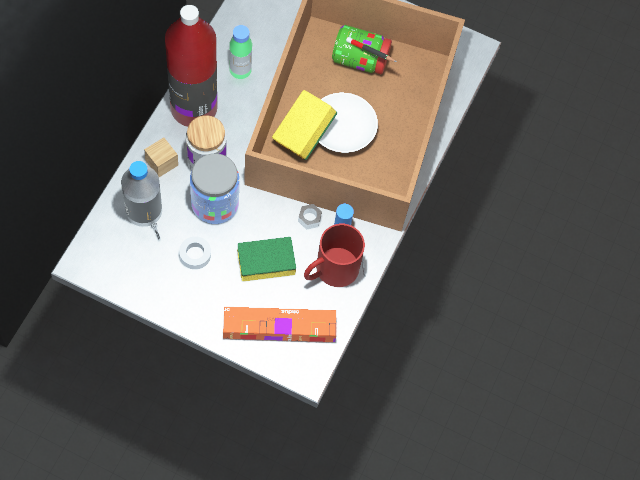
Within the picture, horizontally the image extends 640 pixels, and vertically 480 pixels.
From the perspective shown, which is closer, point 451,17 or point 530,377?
point 451,17

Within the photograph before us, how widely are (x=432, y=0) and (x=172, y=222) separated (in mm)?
1266

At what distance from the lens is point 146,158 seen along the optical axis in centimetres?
236.5

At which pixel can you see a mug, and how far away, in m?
(338, 256), 2.322 m

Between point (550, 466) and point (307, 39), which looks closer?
point (307, 39)

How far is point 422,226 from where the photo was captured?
119.90 inches

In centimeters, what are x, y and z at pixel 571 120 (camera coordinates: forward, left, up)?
(319.2, -62.0, 29.5)

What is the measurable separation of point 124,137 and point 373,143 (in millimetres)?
788

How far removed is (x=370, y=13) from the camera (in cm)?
246.5

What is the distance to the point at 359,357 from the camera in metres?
2.901

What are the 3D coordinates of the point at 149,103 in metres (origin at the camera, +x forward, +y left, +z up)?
(3.049, 0.402, 0.321)

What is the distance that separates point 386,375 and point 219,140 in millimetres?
842

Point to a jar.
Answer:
(357, 54)

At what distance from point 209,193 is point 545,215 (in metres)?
1.118

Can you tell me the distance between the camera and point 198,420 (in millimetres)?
2817

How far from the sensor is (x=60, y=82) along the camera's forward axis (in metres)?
2.466

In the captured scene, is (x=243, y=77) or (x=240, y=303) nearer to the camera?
(x=240, y=303)

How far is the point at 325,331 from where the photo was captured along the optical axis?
7.316ft

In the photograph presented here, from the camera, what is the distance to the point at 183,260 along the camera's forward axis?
2.283 m
